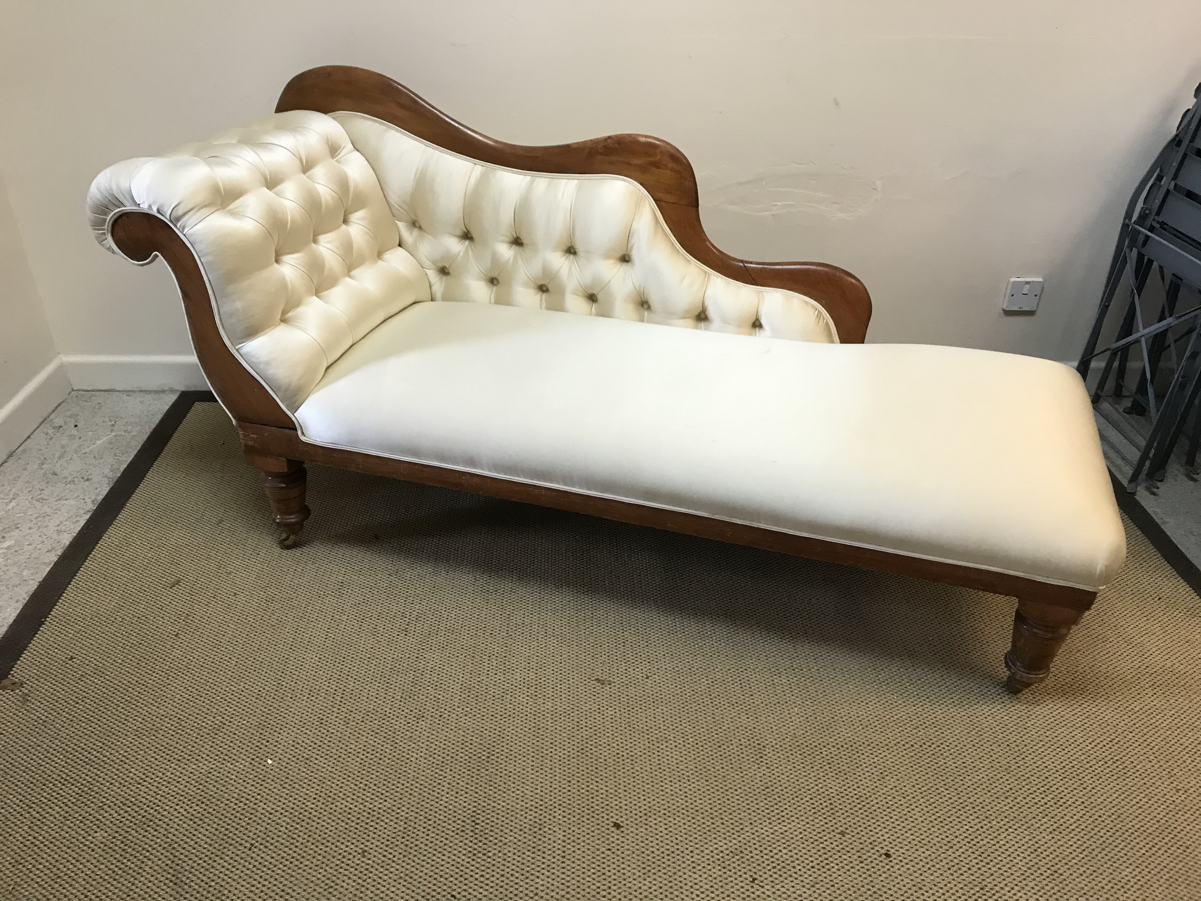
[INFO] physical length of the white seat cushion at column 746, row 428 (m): 1.29
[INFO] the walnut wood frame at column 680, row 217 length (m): 1.87
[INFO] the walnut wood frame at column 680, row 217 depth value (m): 1.84
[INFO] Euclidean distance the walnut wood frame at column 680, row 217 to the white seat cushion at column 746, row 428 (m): 0.50
